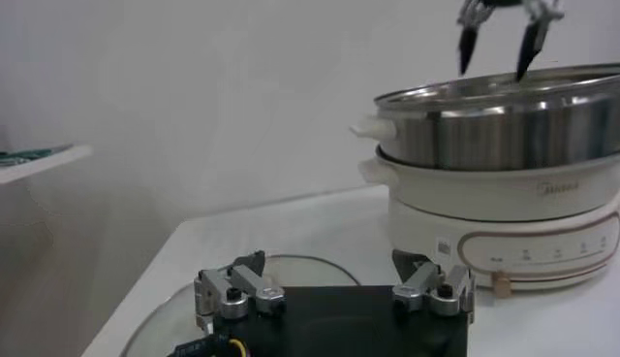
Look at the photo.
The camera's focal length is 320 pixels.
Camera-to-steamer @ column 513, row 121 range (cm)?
About 29.2 cm.
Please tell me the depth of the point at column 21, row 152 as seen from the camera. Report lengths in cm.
About 50.4 cm.
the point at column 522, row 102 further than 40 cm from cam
No.
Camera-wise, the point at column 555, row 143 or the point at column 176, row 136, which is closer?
The point at column 555, row 143.
